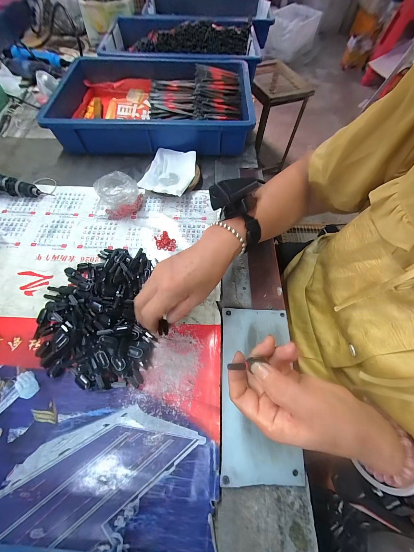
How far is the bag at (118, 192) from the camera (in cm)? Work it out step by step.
Edge pixels: (96, 193), (142, 194)
Physical span ≈ 8.6 cm
Span in the image = √((142 - 96)² + (194 - 193)²) = 46 px
Focal length ≈ 220 px
Distance from the camera = focal length × physical span / span in the image = 220 × 8.6 / 46 = 41.1 cm
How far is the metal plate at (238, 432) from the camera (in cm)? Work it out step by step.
Edge pixels: (262, 309), (262, 485)
Physical span ≈ 22.7 cm
Span in the image = 485 - 309 = 176 px
Distance from the camera = focal length × physical span / span in the image = 220 × 22.7 / 176 = 28.4 cm
